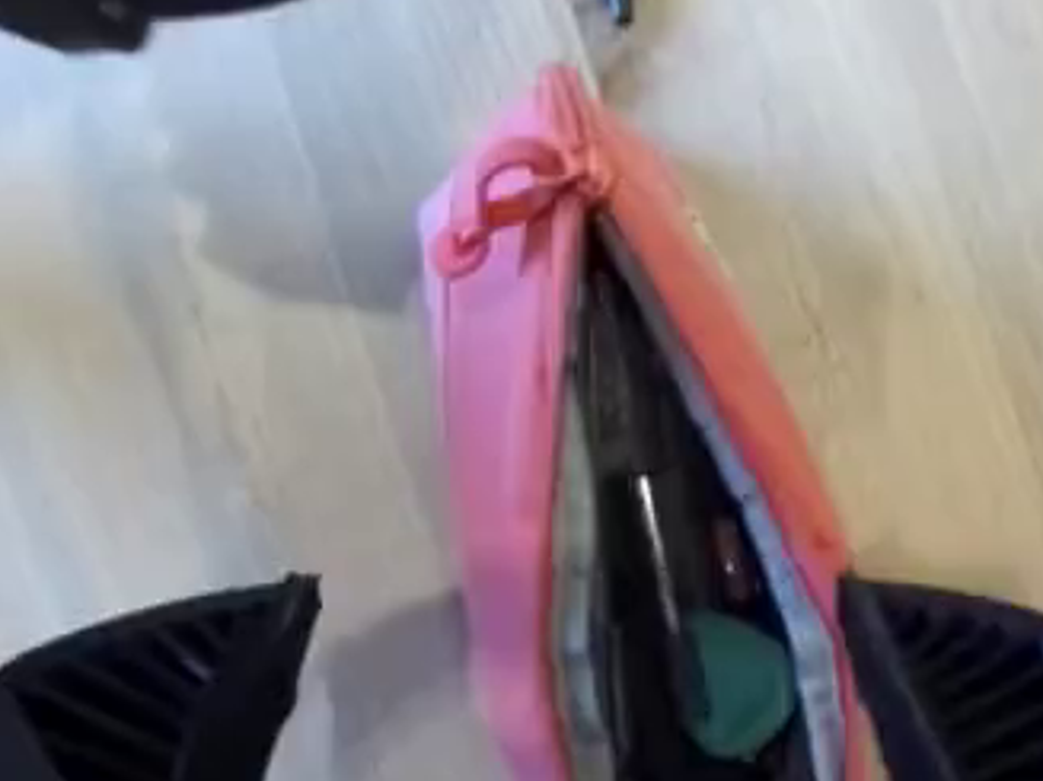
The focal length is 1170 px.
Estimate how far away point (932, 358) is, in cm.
35.6
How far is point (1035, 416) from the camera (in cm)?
35.5
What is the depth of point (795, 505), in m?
0.274
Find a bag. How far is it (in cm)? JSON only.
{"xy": [655, 553], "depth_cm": 32.1}
